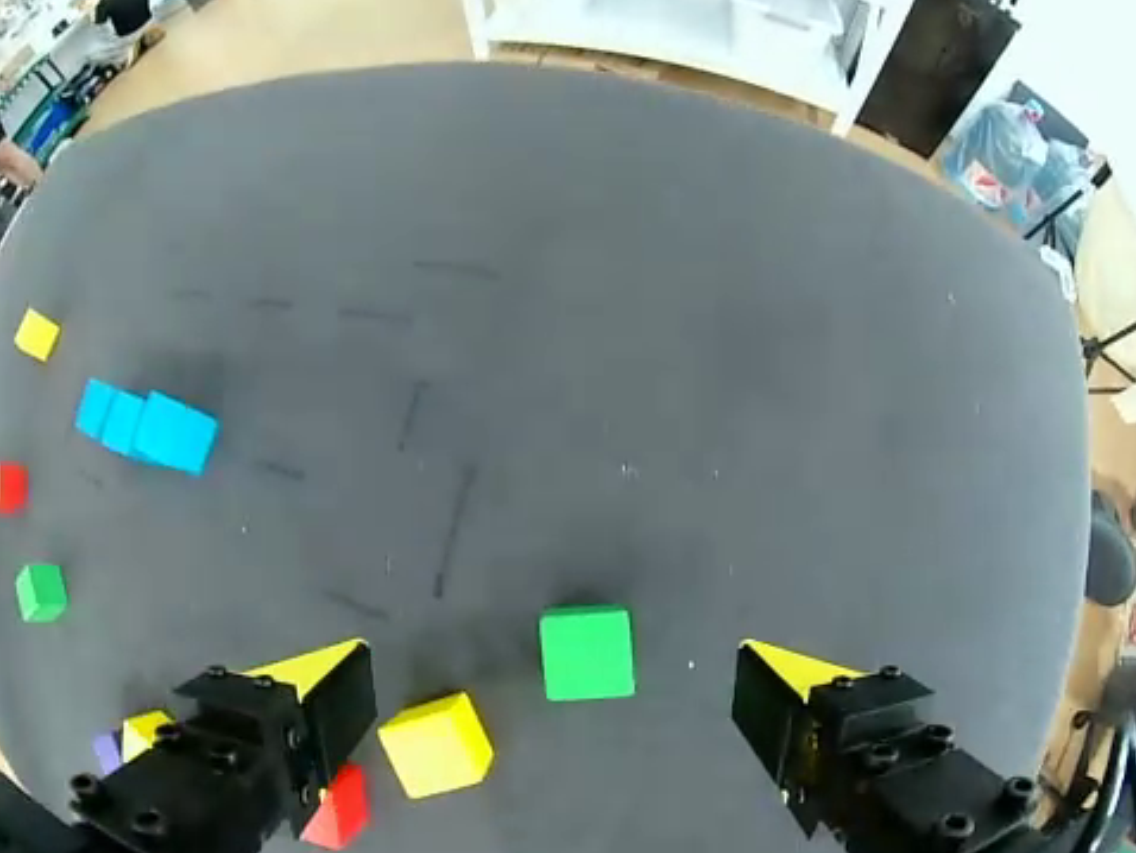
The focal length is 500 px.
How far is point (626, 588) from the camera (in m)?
0.195
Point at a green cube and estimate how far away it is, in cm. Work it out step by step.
Position in the image: (585, 642)
Endpoints: (543, 655), (631, 650)
Span in the image = √((631 - 543)² + (655 - 650)²) = 88 px
Actual span ≈ 2.9 cm
Distance = focal length · actual span / span in the image = 500 · 2.9 / 88 = 16.5 cm
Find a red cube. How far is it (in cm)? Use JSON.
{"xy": [343, 816], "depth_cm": 15.5}
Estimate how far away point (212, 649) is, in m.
0.191
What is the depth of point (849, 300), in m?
0.216
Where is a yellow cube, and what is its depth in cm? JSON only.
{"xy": [438, 744], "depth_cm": 15.5}
